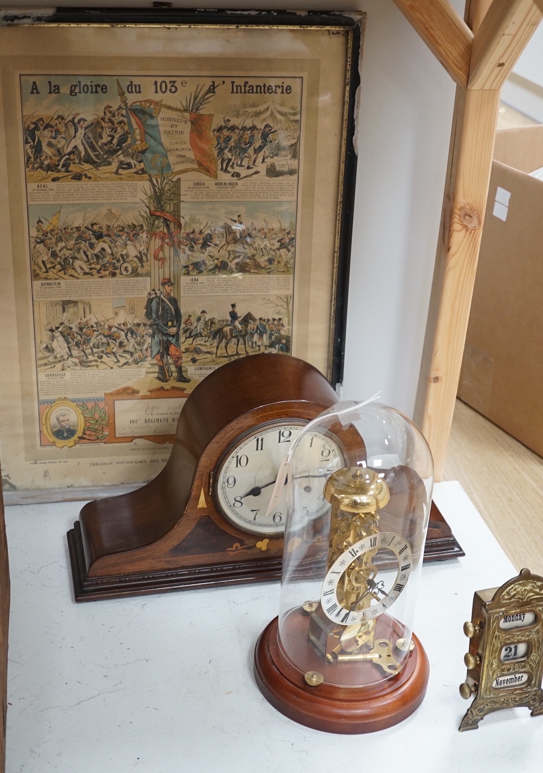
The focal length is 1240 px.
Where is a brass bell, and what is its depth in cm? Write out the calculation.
Pixel: (357, 490)
Edge pixels: (324, 487), (389, 494)
Size in the image = sqrt((389 - 324)**2 + (494 - 487)**2) = 65 px
Actual size ~ 5.8 cm
Depth = focal length * actual size / size in the image = 1240 * 5.8 / 65 = 110.6 cm
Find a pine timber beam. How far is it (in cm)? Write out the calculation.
Pixel: (455, 265)
Edge pixels: (436, 478), (479, 92)
Size in the image = sqrt((479 - 436)**2 + (478 - 92)**2) = 388 px
Actual size ~ 41.9 cm
Depth = focal length * actual size / size in the image = 1240 * 41.9 / 388 = 133.9 cm
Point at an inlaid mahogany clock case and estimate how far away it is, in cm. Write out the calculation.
Pixel: (185, 499)
Edge pixels: (76, 598), (333, 391)
Size in the image = sqrt((333 - 76)**2 + (598 - 391)**2) = 330 px
Actual size ~ 33.0 cm
Depth = focal length * actual size / size in the image = 1240 * 33.0 / 330 = 124.0 cm
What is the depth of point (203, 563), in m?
1.251
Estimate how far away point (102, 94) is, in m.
1.236
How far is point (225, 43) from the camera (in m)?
1.240
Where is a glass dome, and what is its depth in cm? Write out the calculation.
Pixel: (353, 543)
Edge pixels: (339, 685), (367, 404)
Size in the image = sqrt((367 - 339)**2 + (685 - 404)**2) = 282 px
Actual size ~ 26.0 cm
Depth = focal length * actual size / size in the image = 1240 * 26.0 / 282 = 114.3 cm
